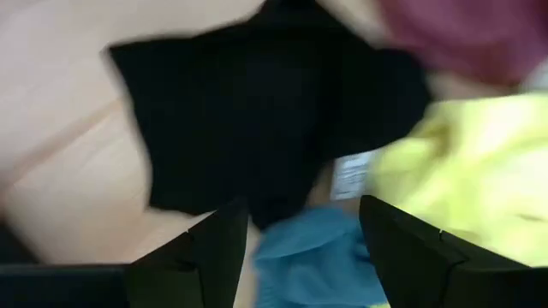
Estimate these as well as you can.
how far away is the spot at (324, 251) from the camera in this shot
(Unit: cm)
About 17.6 cm
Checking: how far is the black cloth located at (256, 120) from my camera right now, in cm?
About 21.2 cm
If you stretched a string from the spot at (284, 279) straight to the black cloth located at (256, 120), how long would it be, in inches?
About 4.6 in
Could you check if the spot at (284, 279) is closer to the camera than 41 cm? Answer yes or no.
Yes
